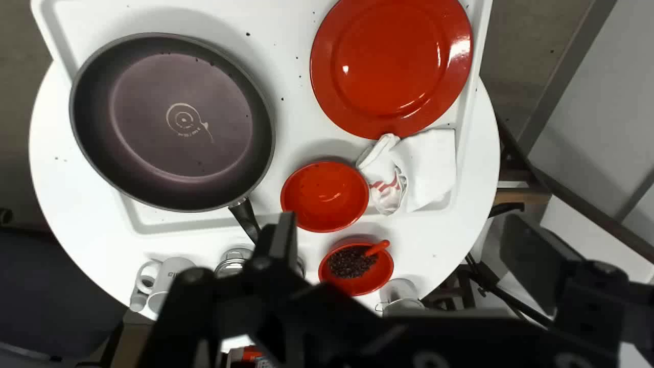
Set the gripper width for the white towel at pixel column 407, row 166: how wide is it?
Answer:
18.3cm.
What's the depth of the black pan at pixel column 173, row 131 in this frame?
Answer:
65.0cm.
Would you say the red plate at pixel column 391, row 51 or the red bowl at pixel column 325, row 188 is farther from the camera?
Answer:
The red bowl.
